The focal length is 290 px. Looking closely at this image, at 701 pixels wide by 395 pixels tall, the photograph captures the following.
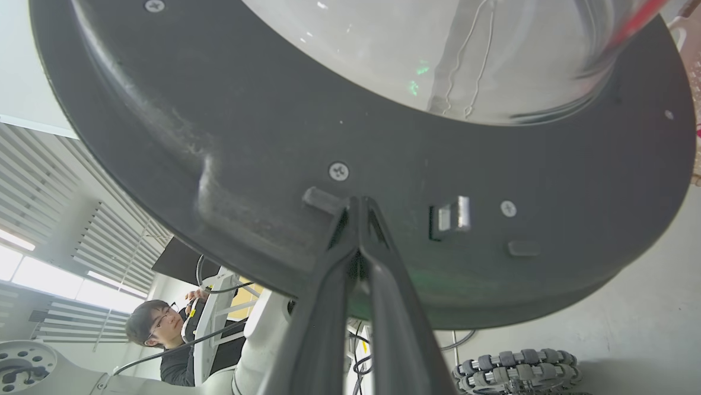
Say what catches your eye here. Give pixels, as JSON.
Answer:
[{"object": "metal latch", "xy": [453, 212]}, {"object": "person", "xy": [154, 328]}]

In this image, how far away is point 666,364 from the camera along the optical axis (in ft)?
1.249

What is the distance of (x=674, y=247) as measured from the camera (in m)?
0.399

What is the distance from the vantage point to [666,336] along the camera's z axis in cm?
39.0

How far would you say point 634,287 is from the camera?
44.7cm
